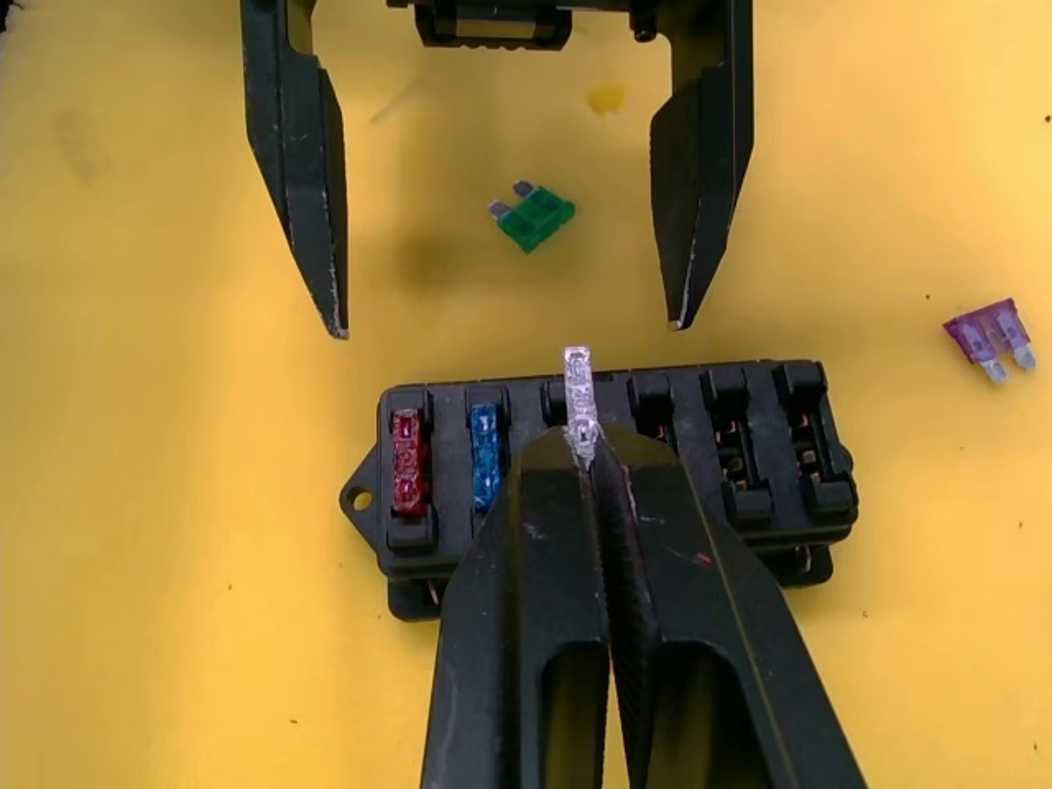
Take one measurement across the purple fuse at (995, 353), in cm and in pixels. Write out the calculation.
Physical size ≈ 1.9 cm
Edge pixels: (978, 310), (1006, 378)
Apparent size = √((1006 − 978)² + (378 − 310)²) = 74 px
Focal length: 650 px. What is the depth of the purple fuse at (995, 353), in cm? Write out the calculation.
Distance = focal length × physical size ÷ apparent size = 650 × 1.9 ÷ 74 = 16.7 cm
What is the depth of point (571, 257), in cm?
17.3
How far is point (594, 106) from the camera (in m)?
0.193
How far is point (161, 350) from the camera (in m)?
0.156
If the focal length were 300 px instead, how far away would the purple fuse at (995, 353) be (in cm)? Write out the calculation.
Distance = focal length × physical size ÷ apparent size = 300 × 1.9 ÷ 74 = 7.7 cm
